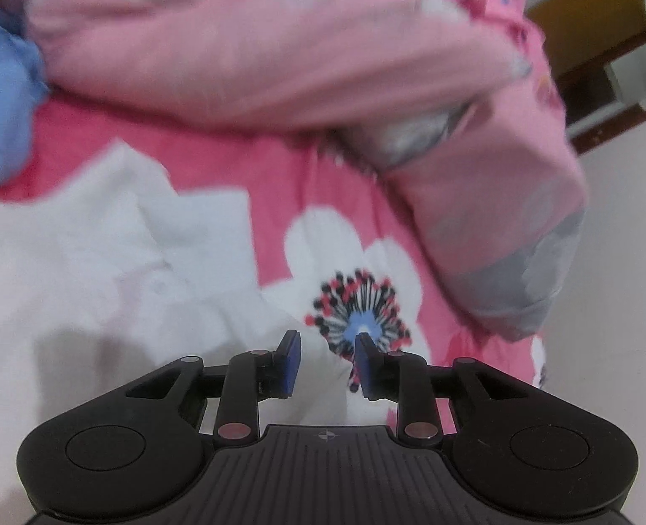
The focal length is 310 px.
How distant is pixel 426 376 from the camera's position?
0.09 meters

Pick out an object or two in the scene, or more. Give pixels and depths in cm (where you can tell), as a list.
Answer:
- blue cloth (11, 98)
- pink bedsheet (259, 165): 29.3 cm
- white garment (95, 257): 19.1 cm

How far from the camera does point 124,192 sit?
0.22 m

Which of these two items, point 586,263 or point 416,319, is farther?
point 586,263

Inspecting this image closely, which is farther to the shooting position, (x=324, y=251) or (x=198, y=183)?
(x=324, y=251)

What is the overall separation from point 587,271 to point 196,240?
1515mm

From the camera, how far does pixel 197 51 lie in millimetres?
192

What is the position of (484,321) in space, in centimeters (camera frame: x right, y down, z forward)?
(22.7, 8.3, 39.3)

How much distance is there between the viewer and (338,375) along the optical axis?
0.28 meters

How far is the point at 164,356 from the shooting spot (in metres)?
0.20

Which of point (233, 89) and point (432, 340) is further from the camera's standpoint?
point (432, 340)

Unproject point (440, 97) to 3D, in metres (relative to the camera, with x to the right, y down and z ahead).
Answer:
(0.112, -0.160, 0.257)

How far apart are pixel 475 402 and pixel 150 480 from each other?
0.250 feet

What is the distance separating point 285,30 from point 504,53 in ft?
0.73

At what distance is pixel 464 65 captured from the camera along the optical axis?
0.23 m

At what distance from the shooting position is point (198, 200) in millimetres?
252

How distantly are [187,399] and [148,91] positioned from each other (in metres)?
0.25

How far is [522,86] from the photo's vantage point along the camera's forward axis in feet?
0.86
